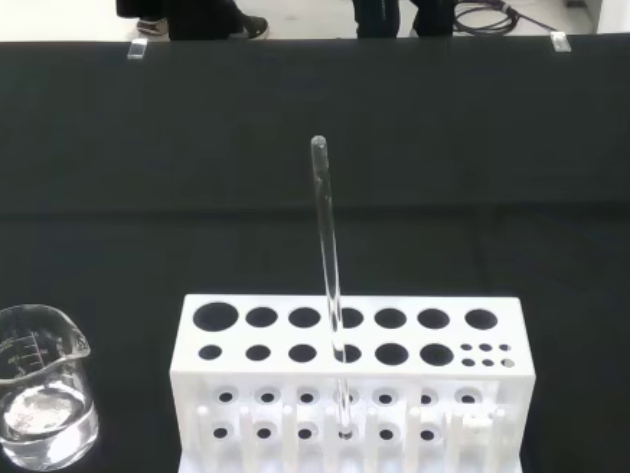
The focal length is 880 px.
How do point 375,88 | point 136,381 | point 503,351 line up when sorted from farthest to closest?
point 375,88
point 136,381
point 503,351

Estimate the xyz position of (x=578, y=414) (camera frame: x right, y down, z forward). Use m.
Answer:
(0.188, 0.127, 0.623)

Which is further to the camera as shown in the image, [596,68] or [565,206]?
[596,68]

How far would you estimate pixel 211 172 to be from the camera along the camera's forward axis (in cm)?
86.5

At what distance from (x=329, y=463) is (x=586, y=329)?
0.801 feet

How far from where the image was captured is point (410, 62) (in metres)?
1.027

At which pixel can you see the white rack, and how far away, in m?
(348, 404), 0.558 m

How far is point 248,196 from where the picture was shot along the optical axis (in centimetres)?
83.2

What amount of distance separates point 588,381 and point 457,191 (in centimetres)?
24.8

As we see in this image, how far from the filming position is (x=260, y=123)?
93.2 cm

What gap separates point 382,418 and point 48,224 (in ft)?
1.289

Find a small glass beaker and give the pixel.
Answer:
(30, 388)

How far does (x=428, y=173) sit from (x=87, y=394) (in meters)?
0.408

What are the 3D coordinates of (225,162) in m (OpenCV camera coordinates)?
(-0.088, -0.074, 0.877)

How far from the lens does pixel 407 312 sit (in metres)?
0.580

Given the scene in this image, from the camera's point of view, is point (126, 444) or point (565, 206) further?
point (565, 206)

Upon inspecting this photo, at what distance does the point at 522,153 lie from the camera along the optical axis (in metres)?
0.877

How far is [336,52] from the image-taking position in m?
1.049

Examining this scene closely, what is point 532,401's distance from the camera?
2.074ft
